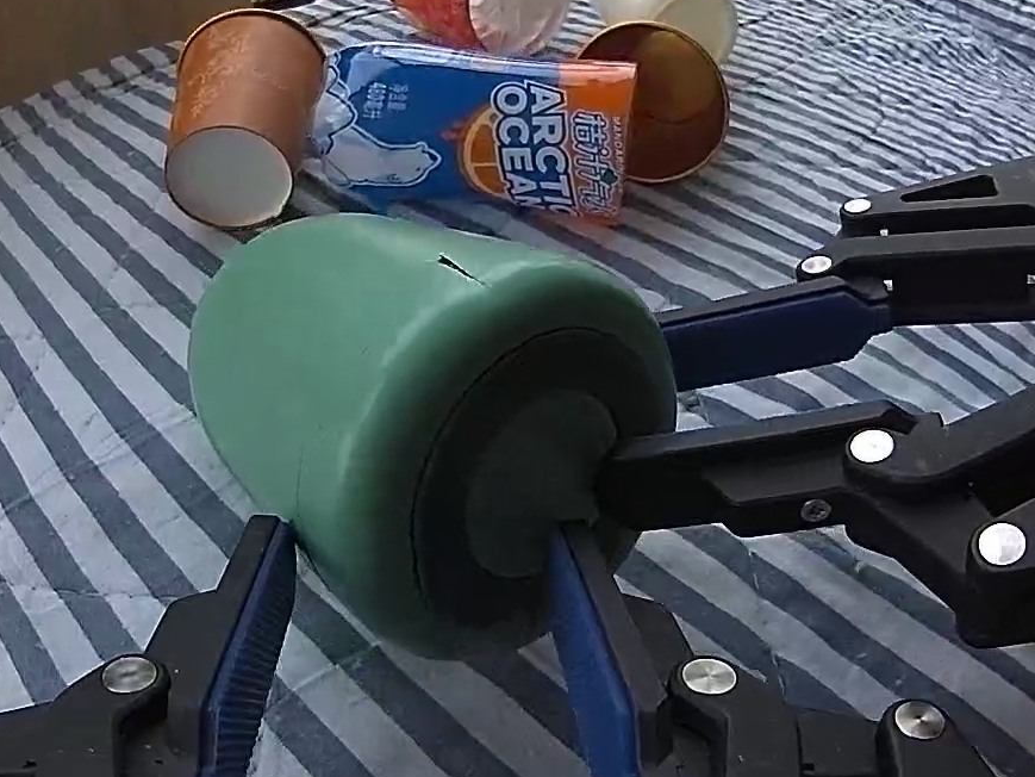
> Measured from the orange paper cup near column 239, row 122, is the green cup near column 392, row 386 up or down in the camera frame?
down
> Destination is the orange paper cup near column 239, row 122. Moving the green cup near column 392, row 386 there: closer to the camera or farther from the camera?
farther
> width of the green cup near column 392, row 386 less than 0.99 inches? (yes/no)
no
